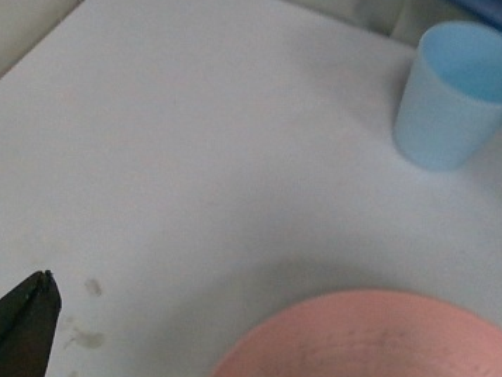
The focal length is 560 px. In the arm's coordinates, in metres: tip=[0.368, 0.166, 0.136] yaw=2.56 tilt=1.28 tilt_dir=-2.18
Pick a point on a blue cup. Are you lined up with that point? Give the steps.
Blue cup: at (473, 76)
Where the gripper would land if lowered straight down: below the picture
Offset right in the picture ≈ 0.184 m
Offset up in the picture ≈ 0.259 m
Picture right, in the arm's axes = (cos(yaw), sin(yaw)) = (cos(2.56), sin(2.56)) = (-0.836, 0.549)
Picture up, in the arm's axes = (-sin(yaw), cos(yaw)) = (-0.549, -0.836)
Move = offset right * picture right + offset up * picture up = 0.184 * (-0.836, 0.549) + 0.259 * (-0.549, -0.836) = (-0.296, -0.116) m
New position = tip + move = (0.368, 0.166) + (-0.296, -0.116) = (0.072, 0.050) m
Length of the move = sqrt((-0.296)^2 + (-0.116)^2) = 0.318 m
Lined up (within 0.02 m)? 0.318 >= 0.02, so no
